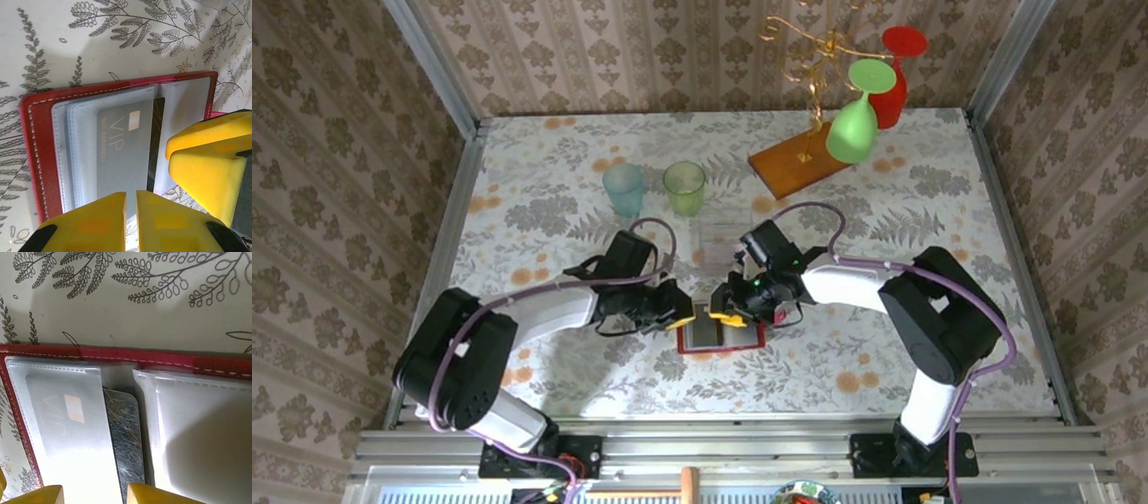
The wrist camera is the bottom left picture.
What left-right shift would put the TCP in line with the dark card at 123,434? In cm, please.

right by 0.9 cm

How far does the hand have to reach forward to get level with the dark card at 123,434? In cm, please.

0.9 cm

